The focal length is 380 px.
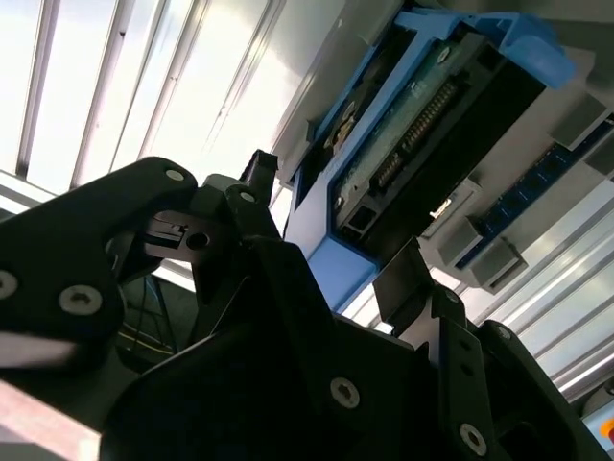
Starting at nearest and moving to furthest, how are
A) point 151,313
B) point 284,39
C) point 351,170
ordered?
point 351,170
point 284,39
point 151,313

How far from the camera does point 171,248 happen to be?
97 millimetres

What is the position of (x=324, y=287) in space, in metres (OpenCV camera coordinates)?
(0.007, 0.020, 0.130)

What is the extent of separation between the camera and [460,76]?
9.9cm

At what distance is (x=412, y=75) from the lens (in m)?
0.13

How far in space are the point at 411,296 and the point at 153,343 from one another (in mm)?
1660

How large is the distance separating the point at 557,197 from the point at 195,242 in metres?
0.28

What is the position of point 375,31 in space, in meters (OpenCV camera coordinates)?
(0.039, -0.110, 0.211)

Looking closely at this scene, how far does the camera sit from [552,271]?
12.53 inches

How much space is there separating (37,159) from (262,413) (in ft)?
1.01

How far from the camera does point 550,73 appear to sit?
8.7cm

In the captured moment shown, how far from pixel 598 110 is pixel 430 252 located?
0.14 metres

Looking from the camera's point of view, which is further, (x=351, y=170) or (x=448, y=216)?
(x=448, y=216)

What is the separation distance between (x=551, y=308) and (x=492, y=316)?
0.05 m

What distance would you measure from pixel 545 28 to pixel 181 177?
9.9 cm

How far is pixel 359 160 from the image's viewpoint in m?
0.14

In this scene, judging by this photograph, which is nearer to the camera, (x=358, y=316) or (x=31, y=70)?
(x=31, y=70)

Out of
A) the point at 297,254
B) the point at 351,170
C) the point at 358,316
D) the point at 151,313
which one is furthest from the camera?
the point at 151,313

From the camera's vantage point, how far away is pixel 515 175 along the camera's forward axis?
0.875 ft

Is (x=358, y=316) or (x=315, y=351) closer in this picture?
(x=315, y=351)

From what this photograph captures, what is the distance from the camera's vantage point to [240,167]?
0.925ft

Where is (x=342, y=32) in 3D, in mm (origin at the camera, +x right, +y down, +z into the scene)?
(22, -119, 229)

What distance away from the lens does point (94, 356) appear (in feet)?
0.19
